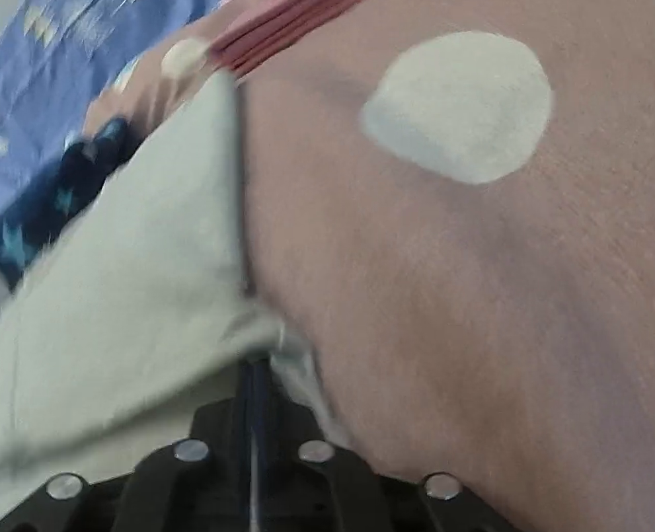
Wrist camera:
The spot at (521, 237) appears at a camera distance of 89 mm.
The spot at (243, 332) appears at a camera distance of 120 mm.
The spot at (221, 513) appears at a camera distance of 64 mm.
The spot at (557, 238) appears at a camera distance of 84 mm.
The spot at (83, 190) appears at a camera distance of 331 mm.
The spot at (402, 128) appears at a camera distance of 127 mm.
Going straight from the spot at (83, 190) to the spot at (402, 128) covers 328 mm.
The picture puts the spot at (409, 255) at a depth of 104 mm.
